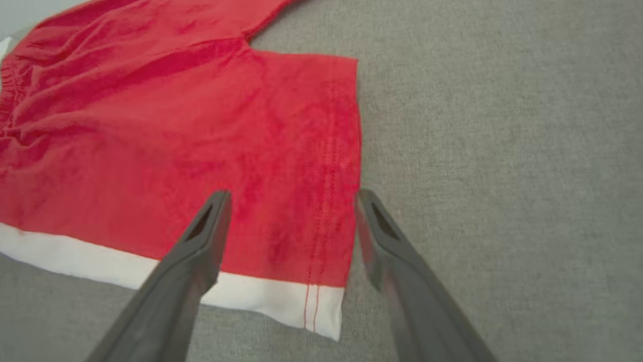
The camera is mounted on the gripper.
The range from the camera to the spot at pixel (603, 194) is 135 mm.
The range from the camera to the garment at (152, 116) is 187 mm.
The range from the camera to the spot at pixel (485, 231) is 139 mm.
The range from the camera to the spot at pixel (556, 78) is 162 mm.
The range from the camera to the spot at pixel (576, 183) is 139 mm.
The range from the camera to the spot at pixel (48, 175) is 192 mm.
